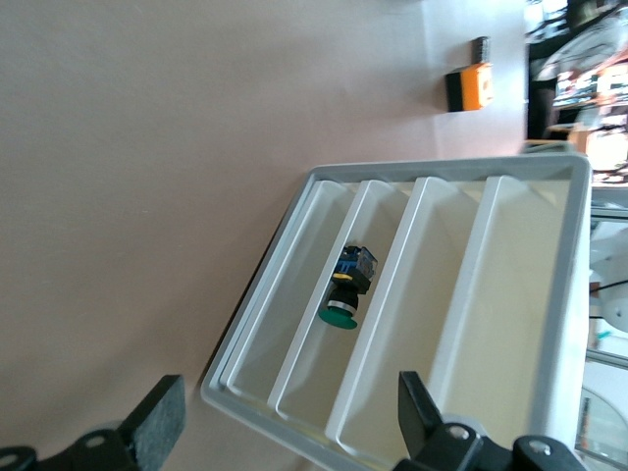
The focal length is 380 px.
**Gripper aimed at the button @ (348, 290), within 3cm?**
Nope

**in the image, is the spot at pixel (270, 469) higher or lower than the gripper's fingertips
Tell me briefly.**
In the image, the spot at pixel (270, 469) appears lower than the gripper's fingertips.

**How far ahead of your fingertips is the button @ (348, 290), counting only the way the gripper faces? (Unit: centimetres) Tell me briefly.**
Roughly 20.5cm.

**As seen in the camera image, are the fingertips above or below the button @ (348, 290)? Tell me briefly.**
In the camera image, the fingertips are below the button @ (348, 290).

